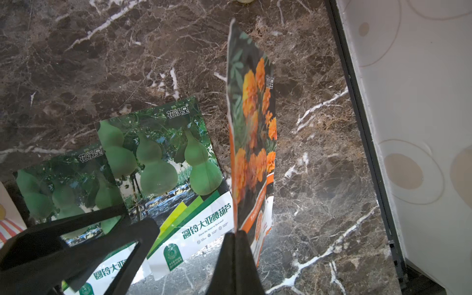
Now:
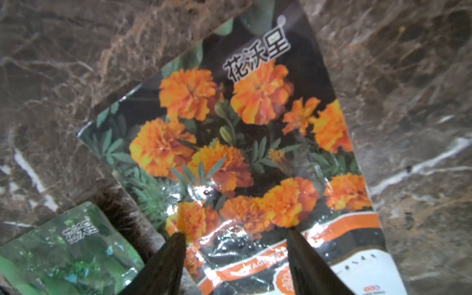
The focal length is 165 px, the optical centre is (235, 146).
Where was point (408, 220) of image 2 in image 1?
[324, 125]
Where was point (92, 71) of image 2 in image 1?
[219, 46]
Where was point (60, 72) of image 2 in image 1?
[206, 44]
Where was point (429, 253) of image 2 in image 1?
[333, 143]
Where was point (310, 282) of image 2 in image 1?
on the gripper
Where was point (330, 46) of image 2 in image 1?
[296, 57]
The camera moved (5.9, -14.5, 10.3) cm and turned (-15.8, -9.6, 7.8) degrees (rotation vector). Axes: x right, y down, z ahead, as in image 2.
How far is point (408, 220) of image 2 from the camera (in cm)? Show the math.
In image 1: (324, 125)
Lens distortion: small
Without the rotation = (324, 125) rotated by (15.8, 9.6, -7.8) degrees = (367, 53)
Disparity in y = 53 − 220 = -167 px
Pixels from centre = 53 − 146 = -93 px
Depth = (focal length × move down − pixels from centre × move ahead) / disparity = (165 × (-14.5) − (-93) × 10.3) / (-167) = (-2392.5 − (-957.9)) / (-167) = -1434.6 / (-167) = 8.6 cm
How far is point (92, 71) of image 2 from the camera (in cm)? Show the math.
In image 1: (219, 46)
Lens distortion: small, but non-square pixels can throw off triangulation
Depth by eye ≈ 7.8 cm
